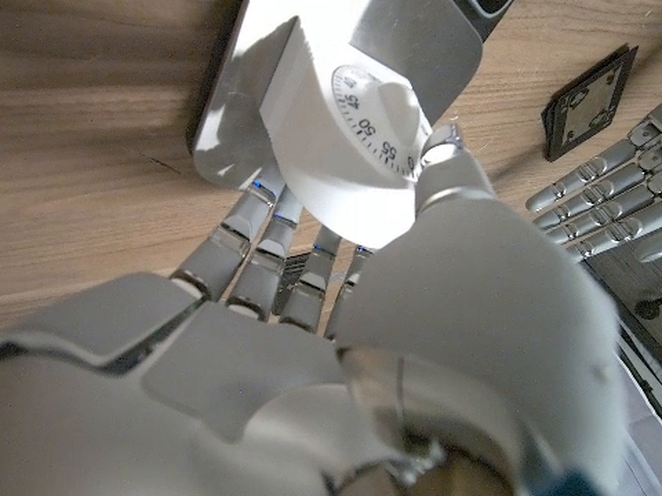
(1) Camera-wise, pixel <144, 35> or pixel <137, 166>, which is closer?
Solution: pixel <144, 35>
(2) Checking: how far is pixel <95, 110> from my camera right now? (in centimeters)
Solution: 17 cm
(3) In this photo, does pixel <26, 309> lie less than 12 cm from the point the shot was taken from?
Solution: nope
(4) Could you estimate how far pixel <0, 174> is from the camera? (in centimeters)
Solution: 17 cm
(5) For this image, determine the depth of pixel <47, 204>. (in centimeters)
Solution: 20 cm
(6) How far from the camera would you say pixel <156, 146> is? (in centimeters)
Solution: 20 cm
